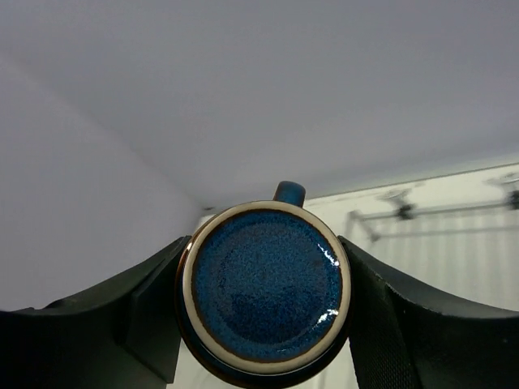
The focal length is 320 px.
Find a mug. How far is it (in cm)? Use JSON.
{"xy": [263, 279], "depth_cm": 10.8}
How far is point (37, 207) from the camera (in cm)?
72.1
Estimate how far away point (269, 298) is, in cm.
10.6
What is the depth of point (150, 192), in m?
0.944
